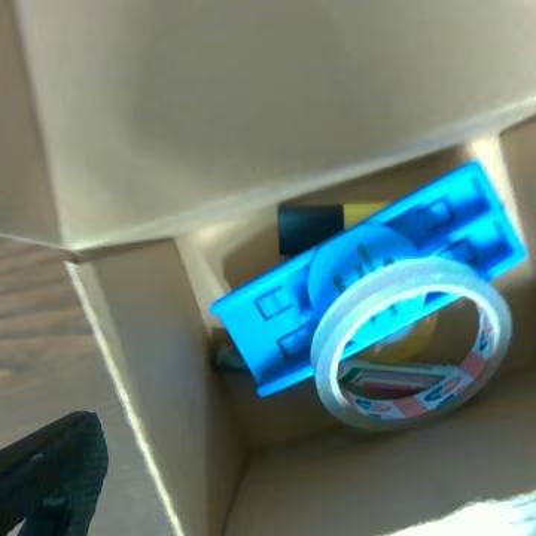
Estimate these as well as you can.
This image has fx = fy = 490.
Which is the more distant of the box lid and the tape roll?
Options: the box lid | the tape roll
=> the tape roll
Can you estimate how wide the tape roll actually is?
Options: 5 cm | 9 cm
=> 9 cm
